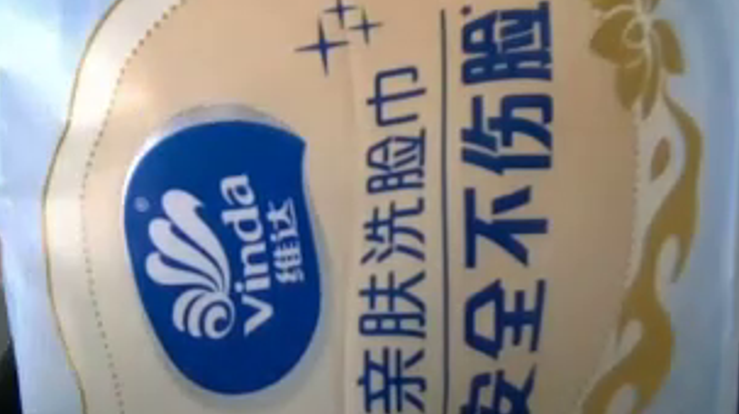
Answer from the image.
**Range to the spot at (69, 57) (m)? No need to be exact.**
0.07 metres

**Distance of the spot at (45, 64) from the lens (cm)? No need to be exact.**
7 centimetres

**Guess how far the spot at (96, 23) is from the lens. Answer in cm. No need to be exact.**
7 centimetres

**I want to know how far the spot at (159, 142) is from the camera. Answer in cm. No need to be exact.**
7 centimetres

